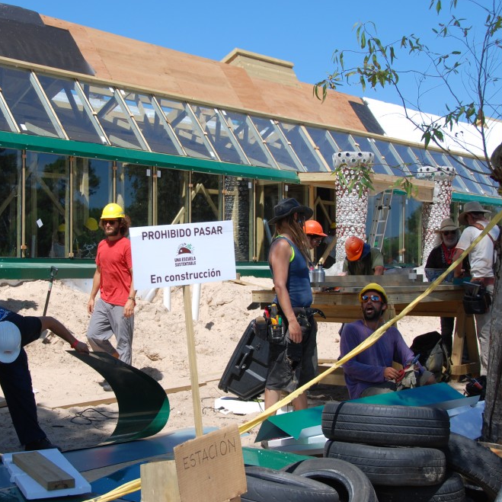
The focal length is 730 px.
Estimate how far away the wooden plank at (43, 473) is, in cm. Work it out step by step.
Endpoints: (20, 452), (67, 488)
Actual size ≈ 32.0 cm
Apparent size = √((67 - 20)² + (488 - 452)²) = 59 px
Depth = focal length × actual size / apparent size = 730 × 32.0 / 59 = 395.9 cm
